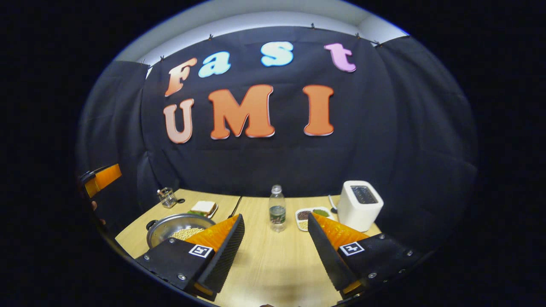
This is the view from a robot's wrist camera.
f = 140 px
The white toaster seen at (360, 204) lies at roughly 34 cm from the camera.
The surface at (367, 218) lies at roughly 33 cm from the camera.
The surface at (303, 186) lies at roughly 74 cm from the camera.
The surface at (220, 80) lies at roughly 57 cm from the camera.
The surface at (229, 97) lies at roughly 60 cm from the camera.
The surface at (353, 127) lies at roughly 60 cm from the camera.
